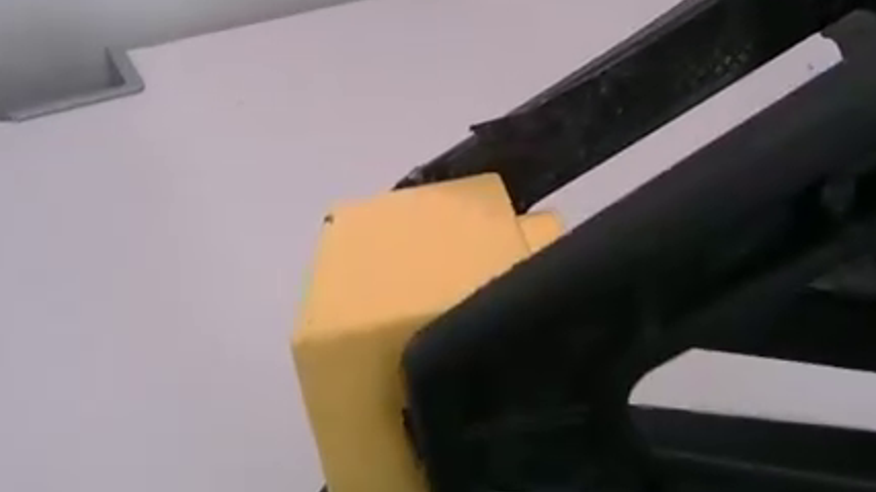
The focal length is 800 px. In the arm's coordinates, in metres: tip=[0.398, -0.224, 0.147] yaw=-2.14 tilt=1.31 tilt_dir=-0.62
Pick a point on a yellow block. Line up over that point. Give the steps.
Yellow block: pixel (360, 406)
Spot straight below the gripper: (495, 468)
Gap right in the image ≈ -0.017 m
Gap up in the image ≈ -0.014 m (measured parallel to the ground, though from here the point appears above the landing spot)
Image right, in the arm's axes = (cos(yaw), sin(yaw)) = (cos(-2.14), sin(-2.14)) = (-0.539, -0.842)
Image up, in the arm's axes = (-sin(yaw), cos(yaw)) = (0.842, -0.539)
Move = gap right × image right + gap up × image up = -0.017 × (-0.539, -0.842) + (-0.014) × (0.842, -0.539) = (-0.003, 0.022) m
Target = tip + move = (0.398, -0.224) + (-0.003, 0.022) = (0.395, -0.202) m
Distance to move = √((-0.003)² + 0.022²) = 0.022 m
Lined up already (within 0.02 m)? 0.022 ≥ 0.02, so no
